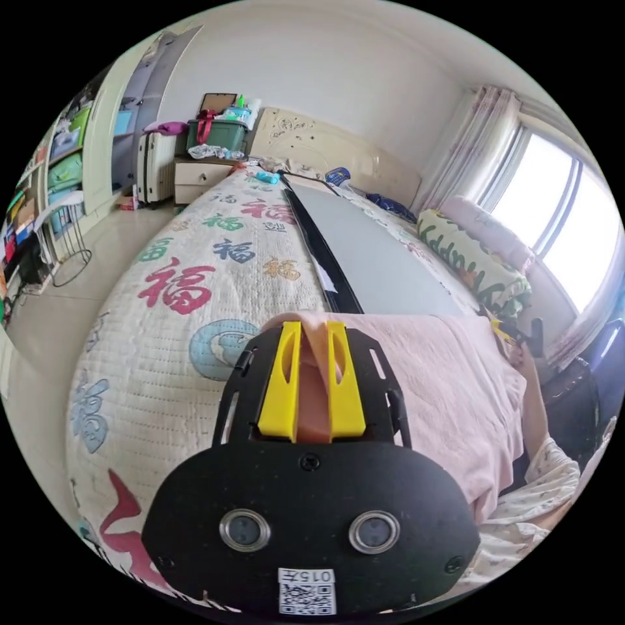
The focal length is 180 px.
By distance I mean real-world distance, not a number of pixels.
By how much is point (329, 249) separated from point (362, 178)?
8.775 feet

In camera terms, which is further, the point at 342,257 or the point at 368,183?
the point at 368,183

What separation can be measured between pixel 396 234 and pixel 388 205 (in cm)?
140.2

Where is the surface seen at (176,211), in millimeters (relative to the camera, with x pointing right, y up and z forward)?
(-1672, 1300, 1582)

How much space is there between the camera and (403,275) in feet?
2.201

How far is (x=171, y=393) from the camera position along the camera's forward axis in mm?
199

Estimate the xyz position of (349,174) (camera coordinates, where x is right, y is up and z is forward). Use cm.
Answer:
(50.2, 213.9, 218.1)

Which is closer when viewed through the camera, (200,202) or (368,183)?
(200,202)

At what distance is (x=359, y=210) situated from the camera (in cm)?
134.6

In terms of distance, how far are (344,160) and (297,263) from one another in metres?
2.728

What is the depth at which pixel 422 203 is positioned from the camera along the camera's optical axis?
237.5 cm

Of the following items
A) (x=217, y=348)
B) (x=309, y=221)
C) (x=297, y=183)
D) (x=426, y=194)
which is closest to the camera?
(x=217, y=348)

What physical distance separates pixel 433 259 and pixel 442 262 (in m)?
0.251

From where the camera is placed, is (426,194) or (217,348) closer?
(217,348)

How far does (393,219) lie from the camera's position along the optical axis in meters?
1.813

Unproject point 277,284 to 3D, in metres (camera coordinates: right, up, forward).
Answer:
(-0.090, 0.082, 0.420)

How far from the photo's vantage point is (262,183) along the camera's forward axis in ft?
3.665

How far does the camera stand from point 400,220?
2.076 metres

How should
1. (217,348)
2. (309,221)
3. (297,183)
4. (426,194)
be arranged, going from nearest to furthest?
1. (217,348)
2. (309,221)
3. (297,183)
4. (426,194)

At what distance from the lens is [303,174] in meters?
1.777

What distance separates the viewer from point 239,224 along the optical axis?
576mm

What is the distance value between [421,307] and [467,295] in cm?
91.3

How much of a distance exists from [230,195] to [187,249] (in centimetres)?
60.2
